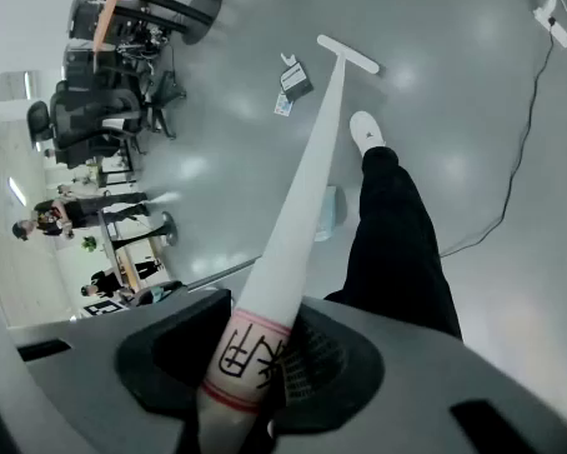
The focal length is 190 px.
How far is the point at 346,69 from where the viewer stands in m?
0.65

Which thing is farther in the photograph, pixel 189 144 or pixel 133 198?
pixel 133 198

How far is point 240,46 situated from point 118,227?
3025 millimetres

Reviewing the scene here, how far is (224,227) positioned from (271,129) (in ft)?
2.69

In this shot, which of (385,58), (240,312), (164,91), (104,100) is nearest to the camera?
(240,312)

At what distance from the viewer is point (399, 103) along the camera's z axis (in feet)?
2.03

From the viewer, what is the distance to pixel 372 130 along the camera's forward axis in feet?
2.17

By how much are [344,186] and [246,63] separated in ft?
3.01

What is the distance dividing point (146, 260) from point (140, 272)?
21.2 centimetres

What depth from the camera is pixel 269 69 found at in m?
0.81

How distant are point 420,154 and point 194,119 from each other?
1498mm

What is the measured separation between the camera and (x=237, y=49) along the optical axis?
83.9 centimetres

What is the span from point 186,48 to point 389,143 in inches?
67.64

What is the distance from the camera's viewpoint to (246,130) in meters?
1.02

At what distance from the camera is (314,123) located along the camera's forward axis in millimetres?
822

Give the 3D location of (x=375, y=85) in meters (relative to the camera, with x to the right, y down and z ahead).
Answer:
(0.407, -0.562, 0.632)

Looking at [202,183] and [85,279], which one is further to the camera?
[85,279]

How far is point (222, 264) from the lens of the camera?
157.7 cm

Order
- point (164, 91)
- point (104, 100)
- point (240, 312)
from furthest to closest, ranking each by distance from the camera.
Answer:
point (164, 91), point (104, 100), point (240, 312)

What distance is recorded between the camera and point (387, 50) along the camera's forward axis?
1.776ft

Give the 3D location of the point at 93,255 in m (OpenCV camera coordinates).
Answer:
(-3.000, 0.594, 2.132)

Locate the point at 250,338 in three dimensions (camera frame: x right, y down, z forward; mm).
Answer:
(-13, 50, 79)
